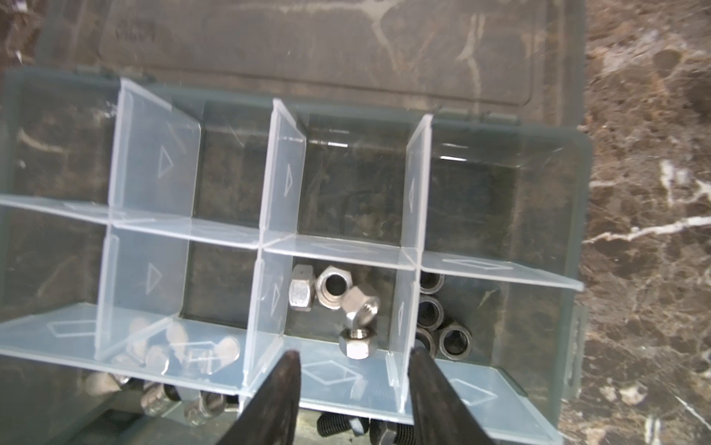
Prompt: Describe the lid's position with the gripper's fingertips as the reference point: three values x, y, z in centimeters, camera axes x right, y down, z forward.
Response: 8.2, -15.2, 6.9

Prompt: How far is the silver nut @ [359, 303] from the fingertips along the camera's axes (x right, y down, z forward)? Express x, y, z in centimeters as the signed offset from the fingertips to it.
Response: 0.2, -0.5, 5.2

